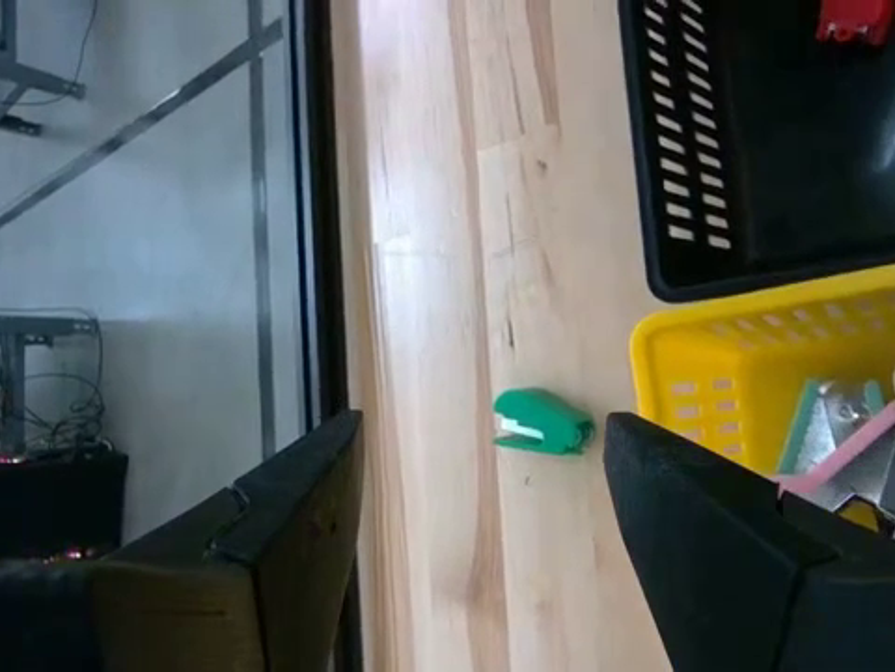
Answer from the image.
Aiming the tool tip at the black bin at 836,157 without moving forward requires 11.2 cm right and 4.6 cm up.
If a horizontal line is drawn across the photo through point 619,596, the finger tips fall above it.
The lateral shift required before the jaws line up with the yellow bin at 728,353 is 7.9 cm right.
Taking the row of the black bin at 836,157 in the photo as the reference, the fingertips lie below it.
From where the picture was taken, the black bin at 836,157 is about 18.7 cm away.
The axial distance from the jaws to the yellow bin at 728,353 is 8.0 cm.
